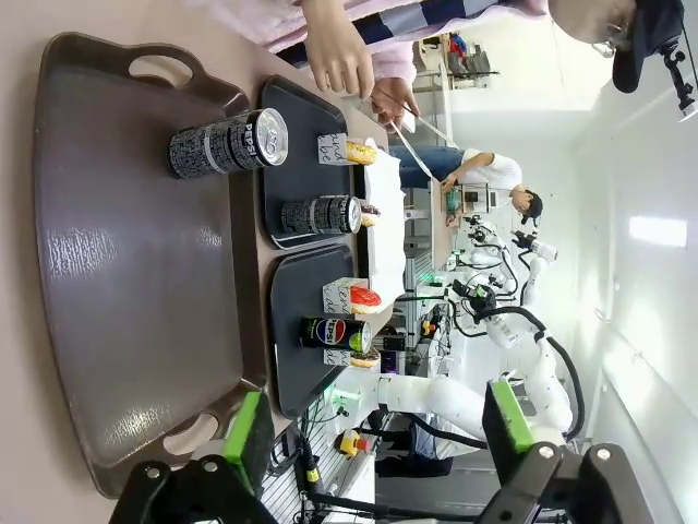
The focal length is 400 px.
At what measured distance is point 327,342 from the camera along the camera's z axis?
622 mm

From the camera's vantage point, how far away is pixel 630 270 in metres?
2.72

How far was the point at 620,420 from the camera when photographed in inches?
102.47

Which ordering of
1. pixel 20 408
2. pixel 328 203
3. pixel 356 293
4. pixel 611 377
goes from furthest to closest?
1. pixel 611 377
2. pixel 356 293
3. pixel 328 203
4. pixel 20 408

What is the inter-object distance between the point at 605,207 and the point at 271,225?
142.28 inches

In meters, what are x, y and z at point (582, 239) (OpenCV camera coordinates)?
(2.365, -0.283, 3.510)

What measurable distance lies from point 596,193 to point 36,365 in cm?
409.8

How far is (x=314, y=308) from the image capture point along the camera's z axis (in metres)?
0.70

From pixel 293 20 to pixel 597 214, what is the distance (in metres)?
3.71

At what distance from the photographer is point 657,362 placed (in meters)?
2.21

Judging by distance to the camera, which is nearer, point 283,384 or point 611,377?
point 283,384

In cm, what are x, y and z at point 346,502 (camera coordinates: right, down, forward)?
(-0.7, 56.3, 83.3)

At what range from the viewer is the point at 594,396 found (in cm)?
314.6

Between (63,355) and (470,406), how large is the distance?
1037 millimetres

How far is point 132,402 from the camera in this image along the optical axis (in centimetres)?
31.6

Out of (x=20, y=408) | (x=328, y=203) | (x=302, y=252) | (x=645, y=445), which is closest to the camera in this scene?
(x=20, y=408)

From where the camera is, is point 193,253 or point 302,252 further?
point 302,252

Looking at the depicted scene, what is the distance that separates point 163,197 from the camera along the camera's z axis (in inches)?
14.06

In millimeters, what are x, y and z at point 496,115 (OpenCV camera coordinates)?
(1454, -1499, 3510)

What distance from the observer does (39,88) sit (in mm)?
207

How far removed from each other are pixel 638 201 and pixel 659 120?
2.312 feet

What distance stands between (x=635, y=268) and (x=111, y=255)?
3.47 m

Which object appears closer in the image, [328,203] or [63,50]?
[63,50]
